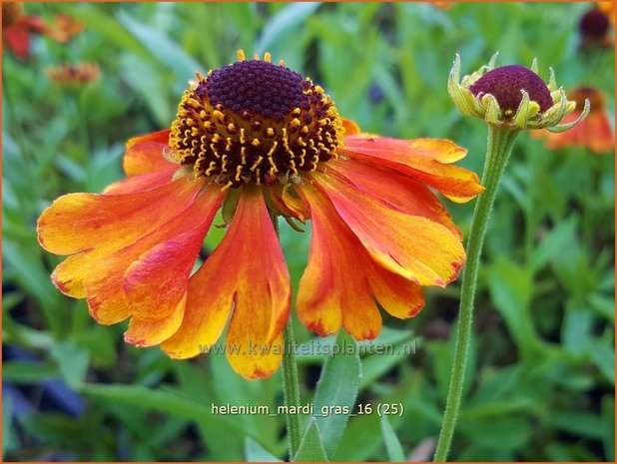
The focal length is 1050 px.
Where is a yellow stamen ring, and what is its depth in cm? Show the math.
Pixel: (255, 124)
Edge pixels: (173, 128), (340, 120)
Span in the image = sqrt((340 - 173)**2 + (128 - 120)**2) = 167 px
Physical span ~ 2.1 cm
Distance from the camera = focal length * physical span / span in the image = 1050 * 2.1 / 167 = 13.2 cm
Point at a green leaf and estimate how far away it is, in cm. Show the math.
Pixel: (165, 404)
Edge pixels: (81, 386), (257, 432)
Span in the image = sqrt((257 - 81)**2 + (432 - 386)**2) = 182 px
Physical span ~ 2.8 cm
Distance from the camera = focal length * physical span / span in the image = 1050 * 2.8 / 182 = 16.2 cm
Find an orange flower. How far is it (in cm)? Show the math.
Pixel: (260, 183)
Edge pixels: (47, 248), (481, 189)
Span in the image = sqrt((481 - 47)**2 + (248 - 189)**2) = 438 px
Physical span ~ 5.4 cm
Distance from the camera = focal length * physical span / span in the image = 1050 * 5.4 / 438 = 12.9 cm
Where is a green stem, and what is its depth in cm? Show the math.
Pixel: (470, 277)
Edge pixels: (440, 460), (500, 128)
Span in the image = sqrt((500 - 440)**2 + (460 - 128)**2) = 337 px
Physical span ~ 4.0 cm
Distance from the camera = focal length * physical span / span in the image = 1050 * 4.0 / 337 = 12.5 cm
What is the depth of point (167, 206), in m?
0.14
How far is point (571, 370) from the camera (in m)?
0.21
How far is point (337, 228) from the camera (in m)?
0.13
